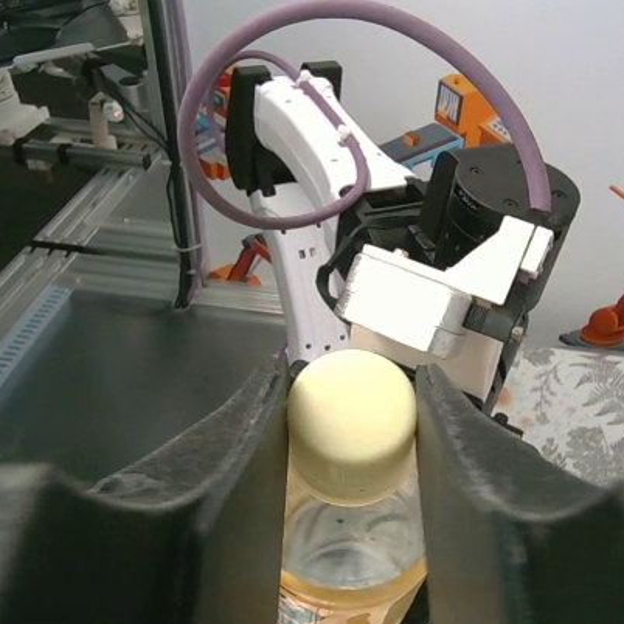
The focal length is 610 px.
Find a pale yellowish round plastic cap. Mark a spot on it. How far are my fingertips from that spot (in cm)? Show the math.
Where the fingertips would meet: pixel (356, 374), depth ≈ 14.9 cm
Pale yellowish round plastic cap: pixel (353, 404), depth ≈ 12.9 cm
Ahead = object depth - fingertip depth = 12.9 - 14.9 = -2.0 cm
Right of the fingertips ≈ 0.0 cm
Down from the fingertips ≈ 0.4 cm
Distance = √(ahead² + right² + down²) = √((-2.0)² + 0.0² + 0.4²) = 2.0 cm
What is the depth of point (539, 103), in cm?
72.3
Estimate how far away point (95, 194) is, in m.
1.124
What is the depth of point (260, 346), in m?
0.843
